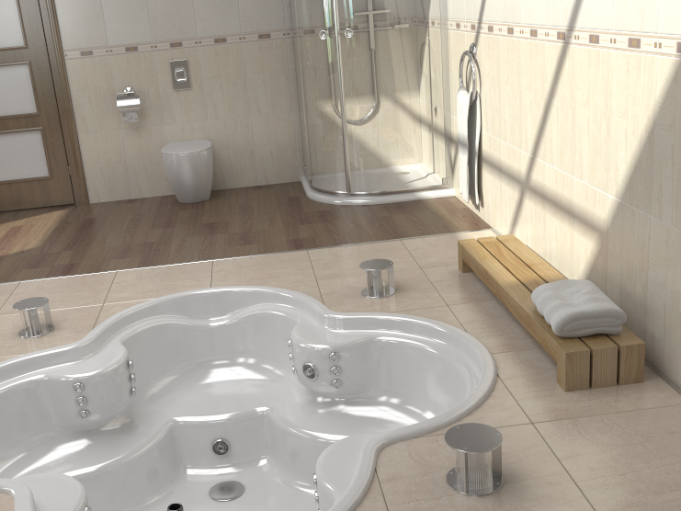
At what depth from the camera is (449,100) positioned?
16.4 feet

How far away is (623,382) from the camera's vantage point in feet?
8.70

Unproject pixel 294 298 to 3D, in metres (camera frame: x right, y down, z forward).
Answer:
(-0.20, 0.19, 3.61)

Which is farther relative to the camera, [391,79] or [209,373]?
[391,79]

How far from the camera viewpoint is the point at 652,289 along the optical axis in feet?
8.91

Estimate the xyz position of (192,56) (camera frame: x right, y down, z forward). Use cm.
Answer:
(-102, -137, 557)

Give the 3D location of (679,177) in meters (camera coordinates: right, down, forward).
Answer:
(1.01, -0.23, 2.47)

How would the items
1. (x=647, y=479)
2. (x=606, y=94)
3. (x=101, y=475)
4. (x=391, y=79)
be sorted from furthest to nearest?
(x=391, y=79), (x=101, y=475), (x=606, y=94), (x=647, y=479)

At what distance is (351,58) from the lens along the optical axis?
193 inches

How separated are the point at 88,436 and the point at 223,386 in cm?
68

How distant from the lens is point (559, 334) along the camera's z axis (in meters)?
2.68

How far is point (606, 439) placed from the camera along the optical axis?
2352mm

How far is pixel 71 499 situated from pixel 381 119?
10.7ft

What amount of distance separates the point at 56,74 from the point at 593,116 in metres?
3.83

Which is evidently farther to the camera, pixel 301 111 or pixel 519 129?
pixel 301 111

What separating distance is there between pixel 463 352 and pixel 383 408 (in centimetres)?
48

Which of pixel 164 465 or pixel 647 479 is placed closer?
pixel 647 479

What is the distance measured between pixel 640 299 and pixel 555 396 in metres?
0.49

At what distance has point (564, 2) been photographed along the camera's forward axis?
316cm

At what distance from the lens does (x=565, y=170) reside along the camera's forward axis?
3335mm

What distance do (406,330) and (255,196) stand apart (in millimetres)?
2570

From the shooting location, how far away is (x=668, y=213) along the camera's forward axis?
101 inches

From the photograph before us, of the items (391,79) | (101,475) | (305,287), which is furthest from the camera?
(391,79)
